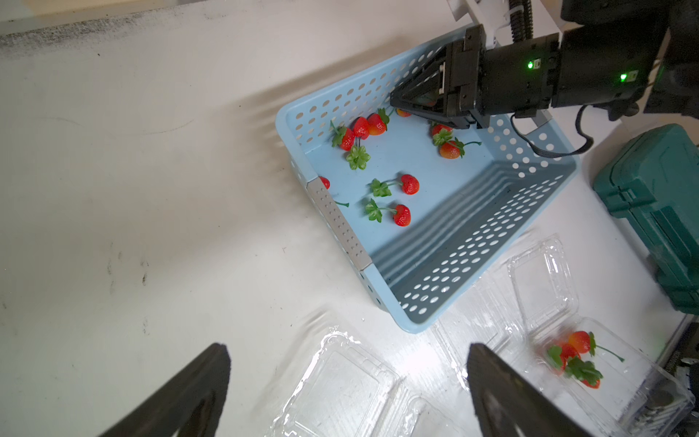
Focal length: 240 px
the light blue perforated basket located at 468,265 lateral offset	4.6 inches to the right
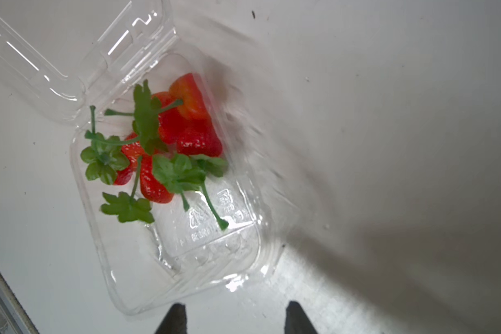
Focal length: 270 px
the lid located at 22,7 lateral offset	6.5 inches to the left
